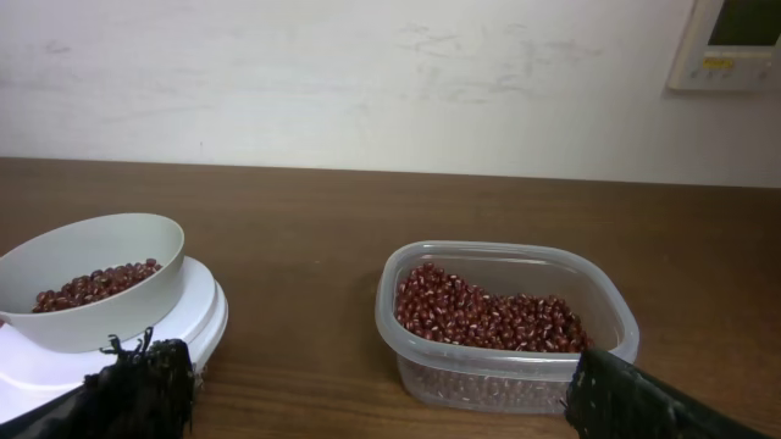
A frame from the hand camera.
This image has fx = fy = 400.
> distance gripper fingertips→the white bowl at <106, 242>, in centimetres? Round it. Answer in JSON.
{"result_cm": 33}
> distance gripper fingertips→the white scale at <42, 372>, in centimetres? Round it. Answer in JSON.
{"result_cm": 28}
